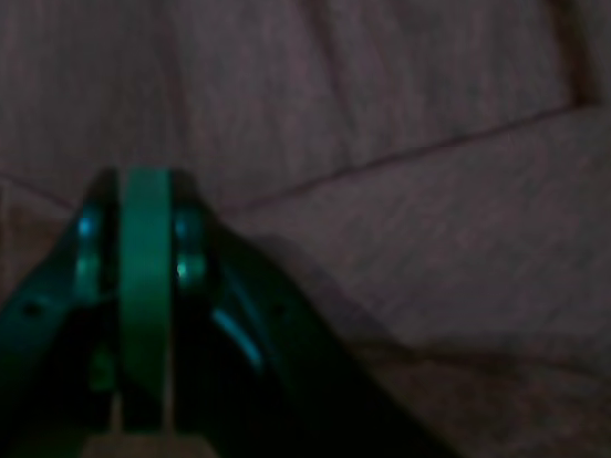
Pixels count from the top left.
3D dist point (417, 322) to the shirt near (332, 63) (millimetres) = 70
3D dist point (370, 342) to point (216, 1) (millimetres) = 101
3D dist point (110, 21) to point (354, 104) (millimetres) = 76
